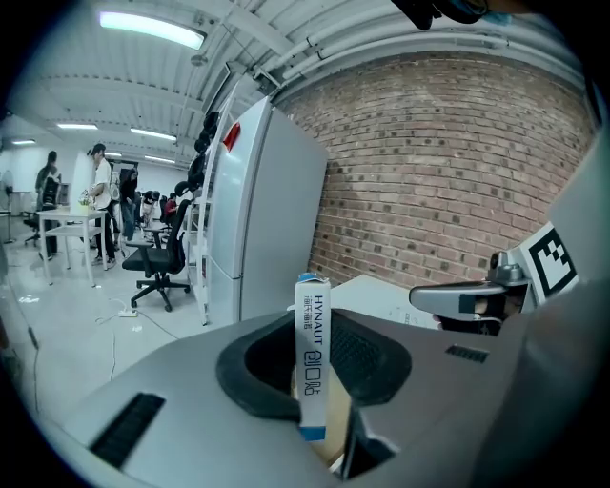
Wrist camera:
The additional distance from the camera to the spot at column 202, row 300, beyond the spot at column 272, row 269, is 0.20 meters.
The additional distance from the camera to the spot at column 331, row 161, beyond the spot at column 384, row 265, is 0.23 meters.
The additional distance from the camera to the spot at column 370, row 260, beyond the spot at column 304, row 296, is 0.70 meters.
The spot at column 421, row 236 is at a depth of 0.61 meters.
Straight-line distance, the spot at column 384, row 265 to the spot at column 304, row 296: 0.79 meters.
